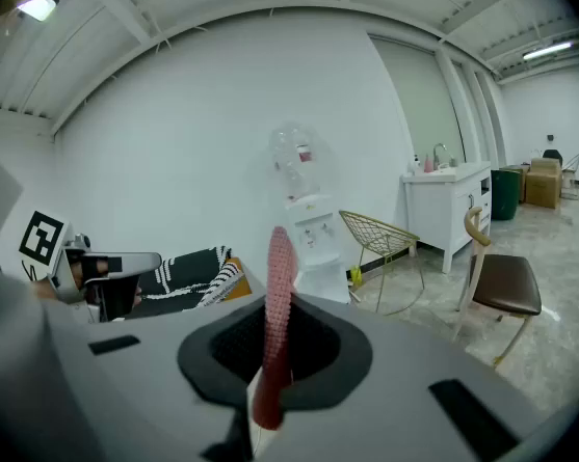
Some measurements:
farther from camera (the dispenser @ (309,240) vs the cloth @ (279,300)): the dispenser
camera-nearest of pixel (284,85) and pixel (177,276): pixel (284,85)
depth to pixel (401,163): 118.4 cm
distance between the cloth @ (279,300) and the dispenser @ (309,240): 93.7 cm
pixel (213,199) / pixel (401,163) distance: 166.2 cm
